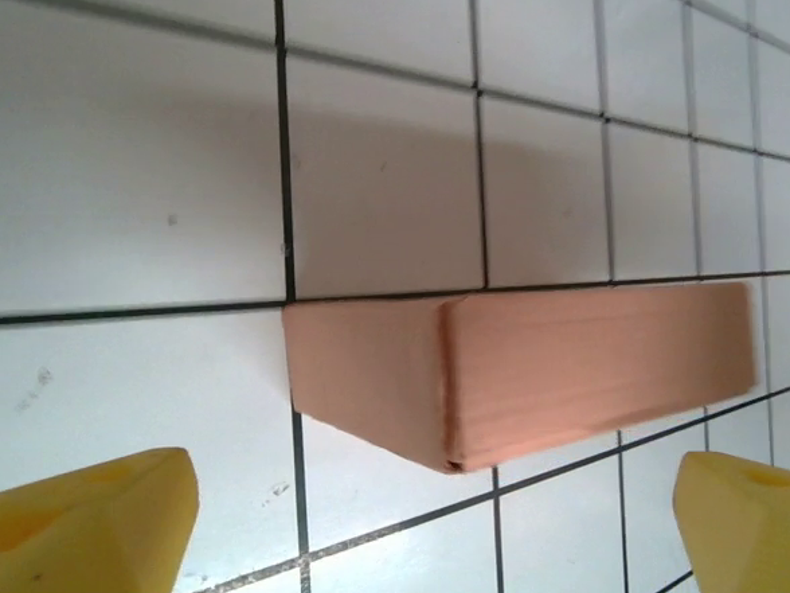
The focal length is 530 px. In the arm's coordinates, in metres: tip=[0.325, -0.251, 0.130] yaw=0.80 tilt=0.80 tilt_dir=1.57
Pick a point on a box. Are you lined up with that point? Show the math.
Box: pixel (458, 383)
Going straight down, the gripper lands at: (233, 392)
Error right in the image ~ 0.021 m
Error up in the image ~ 0.012 m
Image right, in the arm's axes = (cos(yaw), sin(yaw)) = (cos(0.80), sin(0.80)) = (0.697, 0.717)
Image up, in the arm's axes = (-sin(yaw), cos(yaw)) = (-0.717, 0.697)
Move = error right * image right + error up * image up = 0.021 * (0.697, 0.717) + 0.012 * (-0.717, 0.697) = (0.006, 0.023) m
New position = tip + move = (0.325, -0.251) + (0.006, 0.023) = (0.331, -0.228) m
Length of the move = sqrt(0.006**2 + 0.023**2) = 0.024 m
Lined up (within 0.02 m)? 0.024 >= 0.02, so no
